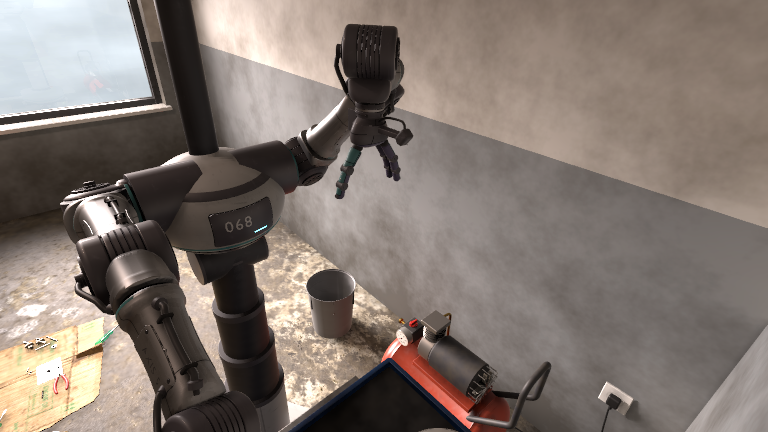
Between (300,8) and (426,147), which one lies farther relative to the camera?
(300,8)

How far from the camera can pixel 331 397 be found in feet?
2.121

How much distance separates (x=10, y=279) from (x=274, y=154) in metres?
2.463

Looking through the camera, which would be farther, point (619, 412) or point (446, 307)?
point (446, 307)

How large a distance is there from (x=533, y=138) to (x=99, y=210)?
3.602ft

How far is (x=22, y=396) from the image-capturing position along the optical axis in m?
1.596

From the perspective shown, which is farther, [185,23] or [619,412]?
[619,412]

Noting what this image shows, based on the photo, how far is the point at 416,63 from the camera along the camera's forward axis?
56.18 inches

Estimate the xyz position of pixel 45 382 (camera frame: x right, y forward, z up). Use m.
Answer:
(-1.454, 1.654, -0.715)

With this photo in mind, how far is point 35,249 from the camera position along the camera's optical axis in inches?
96.31

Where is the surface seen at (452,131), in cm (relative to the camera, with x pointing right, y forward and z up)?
(25.0, 140.5, 30.8)

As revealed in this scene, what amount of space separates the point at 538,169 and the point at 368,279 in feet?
4.065

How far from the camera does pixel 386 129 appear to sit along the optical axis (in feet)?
1.588

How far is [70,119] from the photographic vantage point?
2712mm

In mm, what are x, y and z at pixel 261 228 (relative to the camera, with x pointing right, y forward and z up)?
(-222, 699, -23)

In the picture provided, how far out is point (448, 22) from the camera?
1.272 meters

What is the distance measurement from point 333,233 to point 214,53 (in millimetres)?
1619

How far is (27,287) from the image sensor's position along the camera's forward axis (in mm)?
2151

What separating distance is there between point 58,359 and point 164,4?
191.6 centimetres

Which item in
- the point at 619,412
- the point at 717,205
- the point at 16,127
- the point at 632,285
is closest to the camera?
the point at 717,205

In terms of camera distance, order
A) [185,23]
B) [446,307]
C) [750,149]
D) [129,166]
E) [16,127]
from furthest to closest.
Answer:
[129,166]
[16,127]
[446,307]
[750,149]
[185,23]

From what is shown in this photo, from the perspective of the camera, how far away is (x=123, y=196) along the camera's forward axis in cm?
57.5

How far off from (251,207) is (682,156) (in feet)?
3.231
